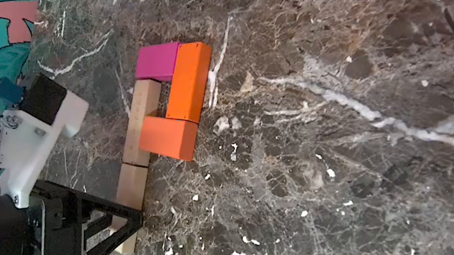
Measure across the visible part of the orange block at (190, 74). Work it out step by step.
True span ≈ 6.0 cm
Opposite edges: (182, 119), (196, 42)
Span in pixels = √((196 - 182)² + (119 - 42)²) = 78 px
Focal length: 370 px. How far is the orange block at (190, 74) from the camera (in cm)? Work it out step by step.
Distance = focal length · true span / span in pixels = 370 · 6.0 / 78 = 28.5 cm
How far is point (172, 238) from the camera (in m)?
0.315
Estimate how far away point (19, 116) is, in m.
0.273
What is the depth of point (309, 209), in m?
0.230
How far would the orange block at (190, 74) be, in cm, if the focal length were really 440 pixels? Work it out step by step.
Distance = focal length · true span / span in pixels = 440 · 6.0 / 78 = 33.8 cm
